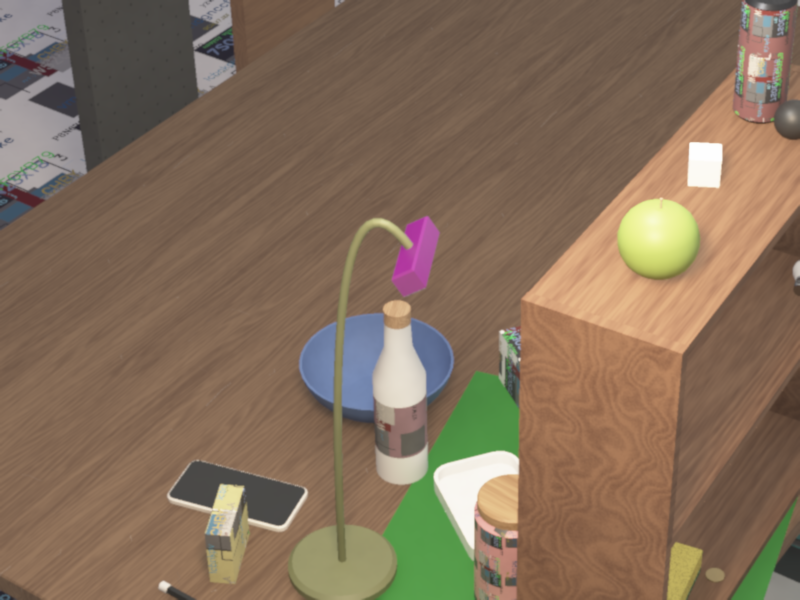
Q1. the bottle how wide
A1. Best guess: 0.06 m.

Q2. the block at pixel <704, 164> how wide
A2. Best guess: 0.03 m.

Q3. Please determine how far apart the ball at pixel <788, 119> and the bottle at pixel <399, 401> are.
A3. Straight line: 0.54 m.

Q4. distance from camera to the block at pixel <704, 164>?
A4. The block at pixel <704, 164> sits about 1.80 m away.

